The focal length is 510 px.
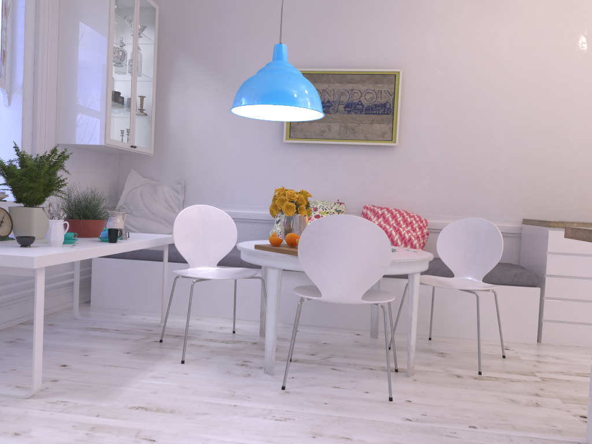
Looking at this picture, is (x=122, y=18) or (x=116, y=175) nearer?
(x=122, y=18)

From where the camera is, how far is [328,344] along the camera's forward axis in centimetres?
323

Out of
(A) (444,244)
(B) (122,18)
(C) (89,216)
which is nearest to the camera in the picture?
(C) (89,216)

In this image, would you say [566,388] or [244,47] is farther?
[244,47]

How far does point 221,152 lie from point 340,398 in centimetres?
276

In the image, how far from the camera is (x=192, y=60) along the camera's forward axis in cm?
457

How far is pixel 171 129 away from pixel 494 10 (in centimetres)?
291

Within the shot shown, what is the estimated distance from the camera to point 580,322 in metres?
3.48

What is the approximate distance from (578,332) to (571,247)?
58cm

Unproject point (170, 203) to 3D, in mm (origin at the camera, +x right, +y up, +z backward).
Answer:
(-1116, 162, -4550)

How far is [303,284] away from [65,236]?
5.59ft

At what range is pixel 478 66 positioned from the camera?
13.8 feet

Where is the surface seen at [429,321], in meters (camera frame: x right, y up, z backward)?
(0.93, -0.69, -3.59)

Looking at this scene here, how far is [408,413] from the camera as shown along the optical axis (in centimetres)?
222

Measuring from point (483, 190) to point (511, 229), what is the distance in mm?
390

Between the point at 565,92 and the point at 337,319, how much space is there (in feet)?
8.46

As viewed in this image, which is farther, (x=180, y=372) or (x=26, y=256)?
(x=180, y=372)

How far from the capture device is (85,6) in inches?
146

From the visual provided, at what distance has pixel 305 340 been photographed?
3.31m

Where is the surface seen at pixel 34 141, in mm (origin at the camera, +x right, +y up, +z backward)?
(-1823, 562, -3573)

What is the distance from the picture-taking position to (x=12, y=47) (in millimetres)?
3466

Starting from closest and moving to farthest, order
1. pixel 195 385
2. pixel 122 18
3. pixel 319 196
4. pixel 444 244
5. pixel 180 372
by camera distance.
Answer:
pixel 195 385
pixel 180 372
pixel 444 244
pixel 122 18
pixel 319 196

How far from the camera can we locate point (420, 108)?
14.0ft
